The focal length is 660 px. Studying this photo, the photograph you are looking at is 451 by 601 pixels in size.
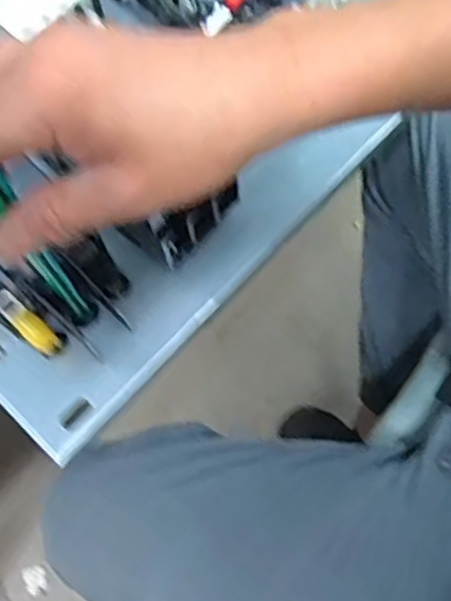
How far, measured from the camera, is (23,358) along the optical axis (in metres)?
0.41

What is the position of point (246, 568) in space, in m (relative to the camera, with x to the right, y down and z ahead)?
(0.016, 0.187, 0.483)

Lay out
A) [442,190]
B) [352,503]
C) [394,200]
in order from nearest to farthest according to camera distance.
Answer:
[352,503] < [442,190] < [394,200]

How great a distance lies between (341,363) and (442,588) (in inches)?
25.93

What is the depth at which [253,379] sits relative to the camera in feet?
3.55

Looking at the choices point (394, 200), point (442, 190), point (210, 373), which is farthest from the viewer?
point (210, 373)

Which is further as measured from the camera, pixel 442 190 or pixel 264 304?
pixel 264 304

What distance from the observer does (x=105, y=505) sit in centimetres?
54.4

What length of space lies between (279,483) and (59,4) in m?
0.36

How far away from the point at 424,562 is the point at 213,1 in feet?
1.25

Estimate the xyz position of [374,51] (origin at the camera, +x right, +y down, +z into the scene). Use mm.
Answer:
(60, -100, 251)

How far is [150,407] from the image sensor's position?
3.401 ft

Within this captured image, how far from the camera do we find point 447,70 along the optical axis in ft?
0.85

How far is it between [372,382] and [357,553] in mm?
348

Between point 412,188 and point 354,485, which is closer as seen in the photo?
point 354,485

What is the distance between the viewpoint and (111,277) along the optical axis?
1.380 ft

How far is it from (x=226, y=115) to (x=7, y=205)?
0.10m

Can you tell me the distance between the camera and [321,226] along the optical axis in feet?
3.51

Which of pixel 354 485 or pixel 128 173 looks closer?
pixel 128 173

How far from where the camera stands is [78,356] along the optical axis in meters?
0.41

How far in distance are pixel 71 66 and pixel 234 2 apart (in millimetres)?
164

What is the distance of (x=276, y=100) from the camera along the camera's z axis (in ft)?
0.80

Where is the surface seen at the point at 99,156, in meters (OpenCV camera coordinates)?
(-0.047, -0.055, 0.248)
